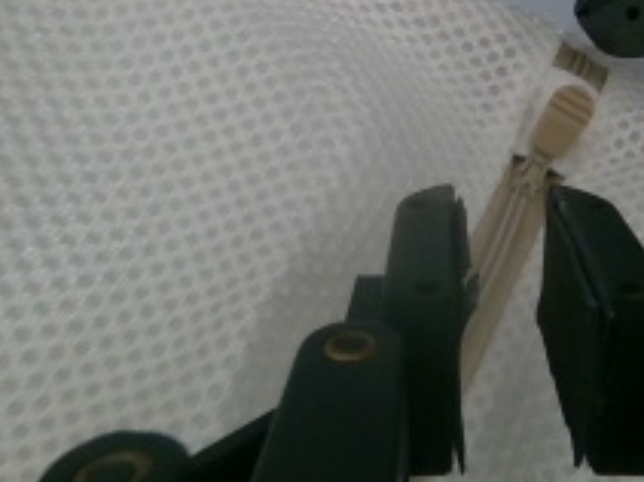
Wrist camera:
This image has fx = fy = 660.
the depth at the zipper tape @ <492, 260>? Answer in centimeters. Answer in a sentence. From the viewpoint of this photo, the zipper tape @ <492, 260> is 12.4cm away.
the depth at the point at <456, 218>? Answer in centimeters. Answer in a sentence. From the viewpoint of this photo, the point at <456, 218> is 9.6cm away.
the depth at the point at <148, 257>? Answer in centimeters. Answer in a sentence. From the viewpoint of this photo, the point at <148, 257> is 13.8cm away.
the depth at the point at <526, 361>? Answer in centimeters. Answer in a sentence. From the viewpoint of this photo, the point at <526, 361> is 11.4cm away.
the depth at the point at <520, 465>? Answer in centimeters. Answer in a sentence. From the viewpoint of this photo, the point at <520, 465> is 10.5cm away.
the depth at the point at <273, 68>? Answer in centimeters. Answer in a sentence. From the viewpoint of this photo, the point at <273, 68> is 14.7cm away.
